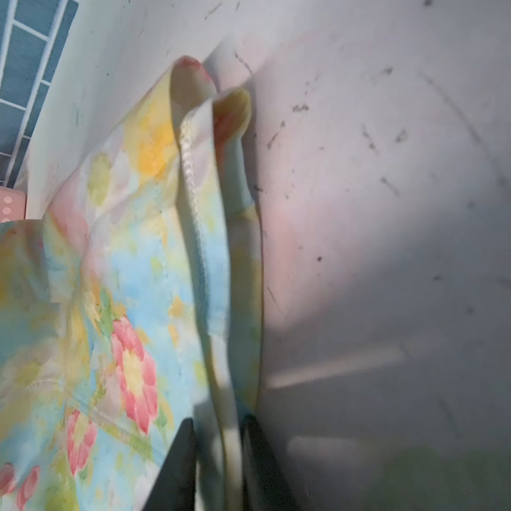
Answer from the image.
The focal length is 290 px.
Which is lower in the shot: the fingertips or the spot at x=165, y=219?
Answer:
the fingertips
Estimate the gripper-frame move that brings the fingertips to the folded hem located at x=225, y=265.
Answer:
0.4 centimetres right, then 5.0 centimetres up, then 1.4 centimetres forward
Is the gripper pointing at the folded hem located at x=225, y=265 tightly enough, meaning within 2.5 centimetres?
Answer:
no
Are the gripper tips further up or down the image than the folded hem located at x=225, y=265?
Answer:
down
